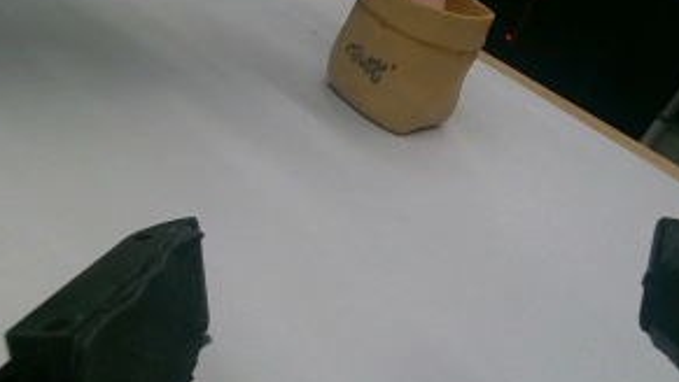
Can you tell how far the pouch is from the camera?
=> 27.7 centimetres
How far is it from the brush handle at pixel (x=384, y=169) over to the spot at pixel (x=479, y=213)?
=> I don't see the brush handle anywhere in the frame.
